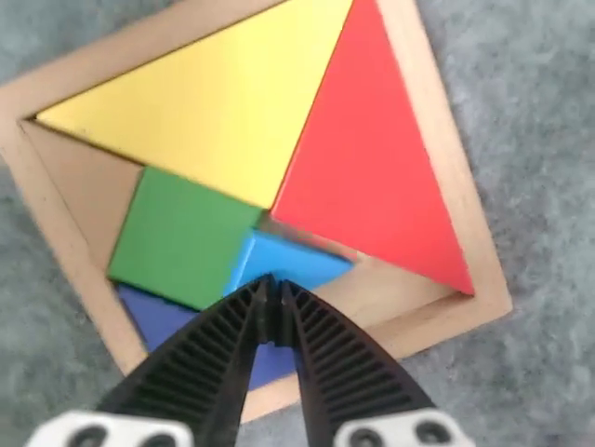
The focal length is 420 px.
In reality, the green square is 3.3 cm wide.
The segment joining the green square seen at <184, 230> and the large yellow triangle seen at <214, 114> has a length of 3.4 cm.
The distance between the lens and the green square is 12.1 cm.
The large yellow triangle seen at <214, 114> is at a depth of 11.6 cm.
